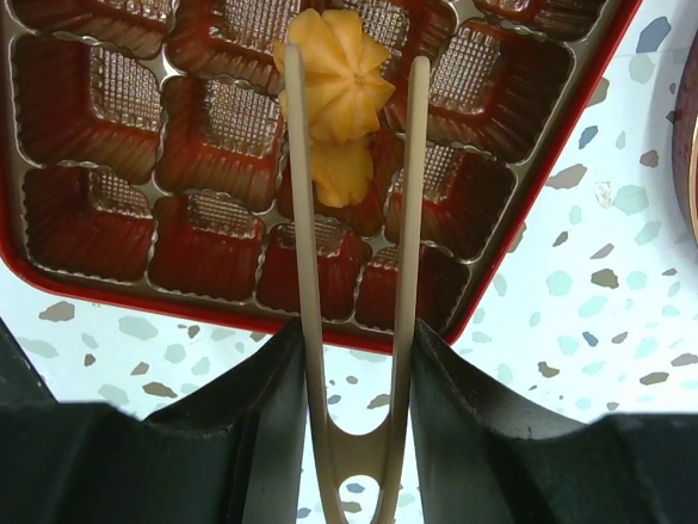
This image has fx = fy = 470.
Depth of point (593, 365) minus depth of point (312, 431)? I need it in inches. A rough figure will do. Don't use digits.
Seven inches

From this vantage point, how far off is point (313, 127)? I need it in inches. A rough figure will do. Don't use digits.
Six inches

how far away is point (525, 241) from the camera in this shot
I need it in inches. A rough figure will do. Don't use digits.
Ten inches

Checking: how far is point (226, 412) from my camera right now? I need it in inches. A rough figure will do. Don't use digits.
Three inches

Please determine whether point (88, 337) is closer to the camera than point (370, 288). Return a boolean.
False

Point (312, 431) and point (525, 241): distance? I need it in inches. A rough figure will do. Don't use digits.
Seven inches

